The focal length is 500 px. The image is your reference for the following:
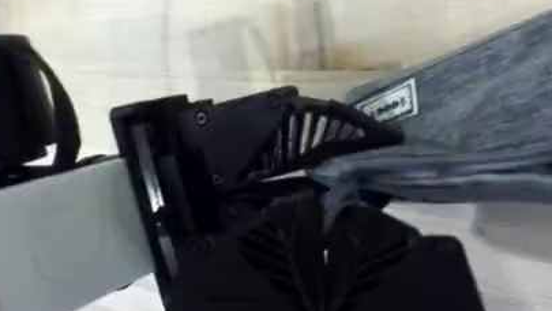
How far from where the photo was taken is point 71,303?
210mm

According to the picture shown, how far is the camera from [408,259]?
0.134 meters

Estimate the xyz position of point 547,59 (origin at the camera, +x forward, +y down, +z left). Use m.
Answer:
(0.210, -0.042, -0.118)

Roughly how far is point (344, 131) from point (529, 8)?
12.0cm

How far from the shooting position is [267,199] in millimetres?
239

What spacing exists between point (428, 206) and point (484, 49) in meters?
0.117

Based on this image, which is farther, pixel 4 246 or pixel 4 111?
pixel 4 111

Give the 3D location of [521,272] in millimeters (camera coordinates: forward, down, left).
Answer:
(283, 69, -146)

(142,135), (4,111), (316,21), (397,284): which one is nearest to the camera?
(397,284)

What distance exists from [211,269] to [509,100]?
0.513 ft

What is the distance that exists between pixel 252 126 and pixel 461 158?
0.314ft

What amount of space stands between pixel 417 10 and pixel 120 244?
0.686 ft

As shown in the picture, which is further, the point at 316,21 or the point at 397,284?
the point at 316,21

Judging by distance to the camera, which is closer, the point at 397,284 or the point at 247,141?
the point at 397,284

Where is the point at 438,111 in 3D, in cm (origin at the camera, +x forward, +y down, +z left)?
(23.9, -2.2, -7.9)

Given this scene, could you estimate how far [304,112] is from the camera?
23.6 centimetres

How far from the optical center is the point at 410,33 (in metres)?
0.299

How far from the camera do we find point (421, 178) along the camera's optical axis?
0.223 metres

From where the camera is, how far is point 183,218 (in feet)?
0.773

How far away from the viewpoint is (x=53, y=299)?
8.03 inches

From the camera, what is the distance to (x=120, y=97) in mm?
496

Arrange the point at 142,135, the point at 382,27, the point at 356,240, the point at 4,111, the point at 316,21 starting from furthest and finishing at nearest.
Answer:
the point at 316,21
the point at 382,27
the point at 4,111
the point at 142,135
the point at 356,240
